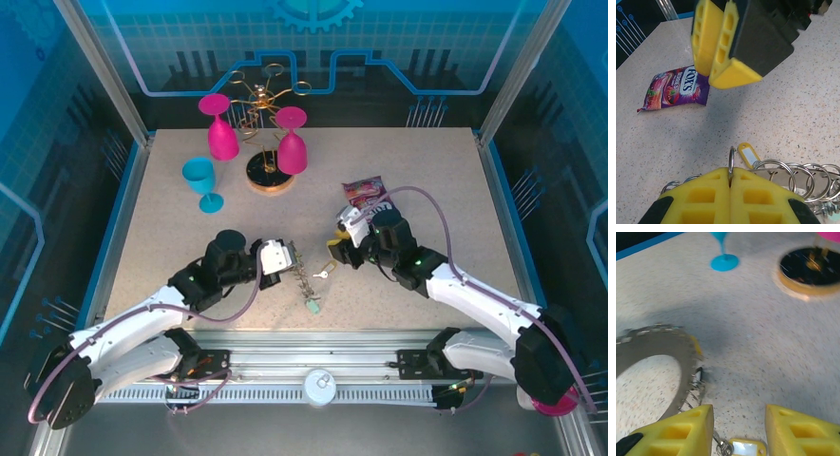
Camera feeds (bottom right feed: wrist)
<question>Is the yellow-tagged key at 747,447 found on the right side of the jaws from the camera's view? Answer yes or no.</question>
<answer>yes</answer>
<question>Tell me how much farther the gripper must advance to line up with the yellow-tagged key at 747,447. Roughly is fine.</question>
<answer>3 inches</answer>
